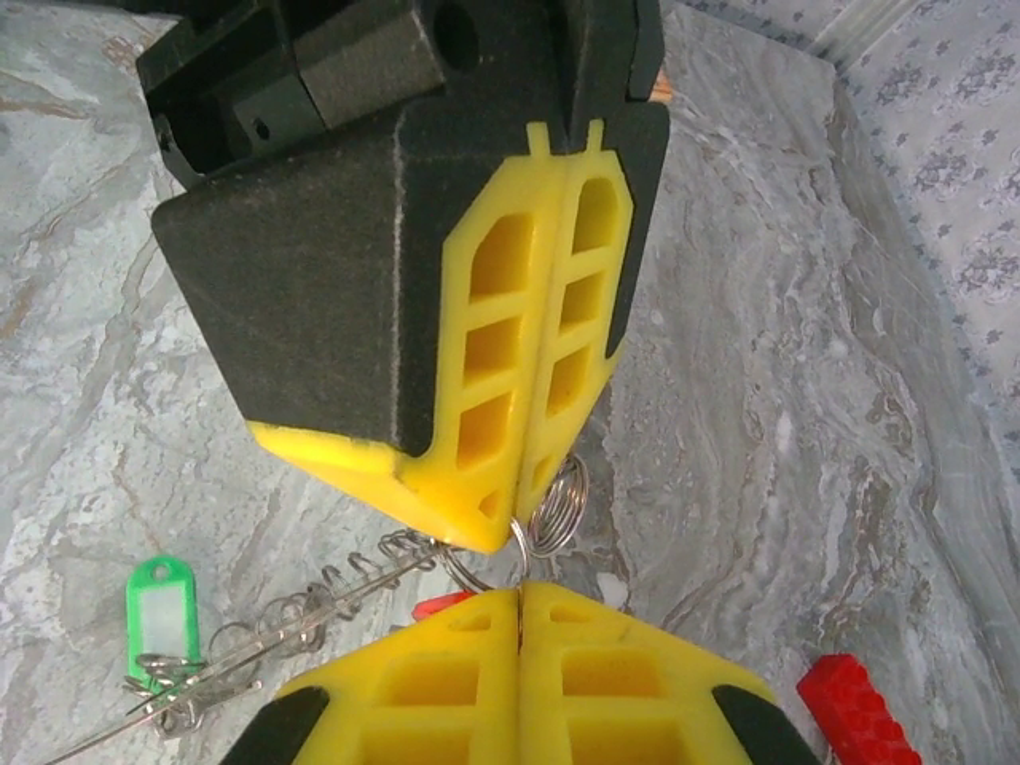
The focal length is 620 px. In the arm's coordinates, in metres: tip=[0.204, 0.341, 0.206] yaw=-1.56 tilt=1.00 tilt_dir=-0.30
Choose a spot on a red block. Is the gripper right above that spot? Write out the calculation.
Red block: at (837, 692)
Where the gripper would land: (312, 680)
Offset right in the picture ≈ 0.260 m
Offset up in the picture ≈ -0.006 m
Picture right, in the arm's axes = (cos(yaw), sin(yaw)) = (cos(-1.56), sin(-1.56)) = (0.011, -1.000)
Picture up, in the arm's axes = (-sin(yaw), cos(yaw)) = (1.000, 0.011)
Move = offset right × picture right + offset up × picture up = 0.260 × (0.011, -1.000) + (-0.006) × (1.000, 0.011) = (-0.003, -0.260) m
Target = tip + move = (0.204, 0.341) + (-0.003, -0.260) = (0.201, 0.081) m
Distance to move = √((-0.003)² + (-0.260)²) = 0.260 m
Lined up (within 0.02 m)? 0.260 ≥ 0.02, so no
